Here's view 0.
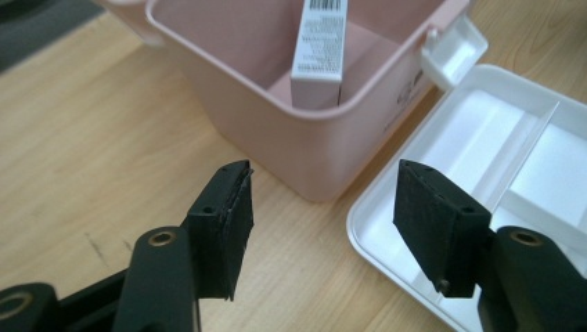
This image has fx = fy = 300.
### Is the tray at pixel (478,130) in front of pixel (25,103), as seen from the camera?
yes

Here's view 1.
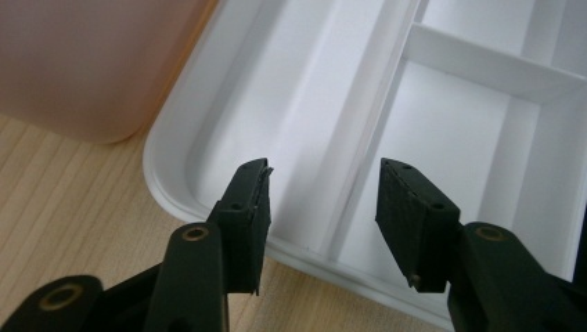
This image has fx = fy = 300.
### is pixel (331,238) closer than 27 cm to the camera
yes

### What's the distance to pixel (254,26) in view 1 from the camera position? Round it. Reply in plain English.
The depth of pixel (254,26) in view 1 is 16 cm.

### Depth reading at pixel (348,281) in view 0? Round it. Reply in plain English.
The estimated depth of pixel (348,281) in view 0 from the camera is 22 cm.

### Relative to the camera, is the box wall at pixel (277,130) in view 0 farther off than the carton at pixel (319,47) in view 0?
no

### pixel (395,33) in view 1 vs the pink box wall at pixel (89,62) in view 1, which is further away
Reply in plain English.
Comparing the pink box wall at pixel (89,62) in view 1 and pixel (395,33) in view 1, the more distant object is pixel (395,33) in view 1.

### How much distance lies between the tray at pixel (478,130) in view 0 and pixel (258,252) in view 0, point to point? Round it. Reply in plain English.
The distance from the tray at pixel (478,130) in view 0 to pixel (258,252) in view 0 is 23 cm.

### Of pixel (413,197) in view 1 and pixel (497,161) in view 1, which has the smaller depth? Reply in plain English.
Of the two, pixel (413,197) in view 1 and pixel (497,161) in view 1, the one nearest the camera is pixel (413,197) in view 1.

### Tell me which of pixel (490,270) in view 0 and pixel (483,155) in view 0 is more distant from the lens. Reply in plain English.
Comparing how far pixel (490,270) in view 0 and pixel (483,155) in view 0 are from the camera, the farther is pixel (483,155) in view 0.

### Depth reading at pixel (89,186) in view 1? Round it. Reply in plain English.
The distance between the lens and pixel (89,186) in view 1 is 14 cm.

